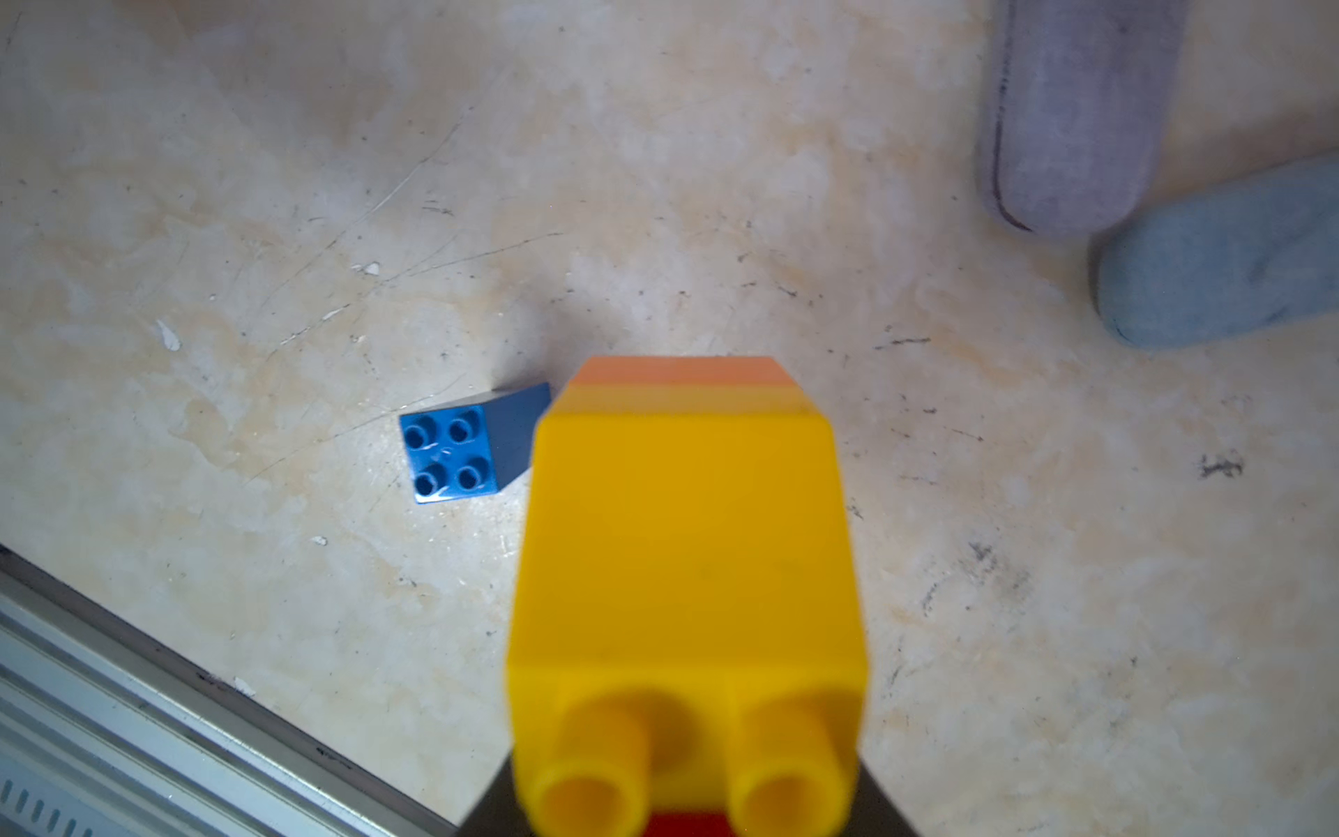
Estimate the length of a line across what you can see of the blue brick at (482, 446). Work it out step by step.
Actual size: about 3.3 cm
Edge pixels: (472, 399), (493, 493)
Apparent size = sqrt((493 - 472)^2 + (493 - 399)^2) = 96 px
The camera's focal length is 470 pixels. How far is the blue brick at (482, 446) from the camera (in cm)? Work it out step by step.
Distance = focal length * actual size / apparent size = 470 * 3.3 / 96 = 16.2 cm
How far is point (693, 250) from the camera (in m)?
0.233
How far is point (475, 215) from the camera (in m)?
0.235
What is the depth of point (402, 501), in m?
0.257
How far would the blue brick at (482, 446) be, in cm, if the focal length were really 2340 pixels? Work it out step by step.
Distance = focal length * actual size / apparent size = 2340 * 3.3 / 96 = 80.4 cm
